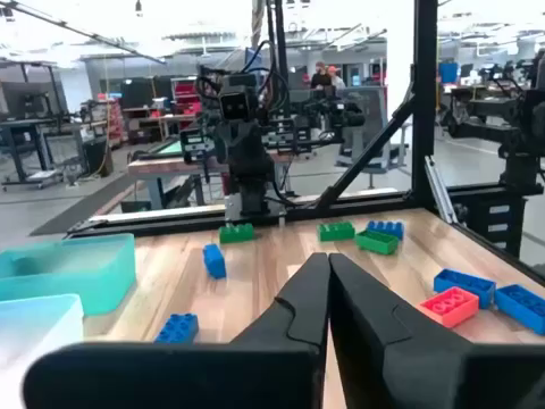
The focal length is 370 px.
Looking at this photo's reflection in a mirror, which side of the picture is the blue block at (520,305) on, left or right?
Answer:
left
If the blue block at (520,305) were shoved to the right across the picture, would it head toward the middle or the edge?
Answer:
the edge
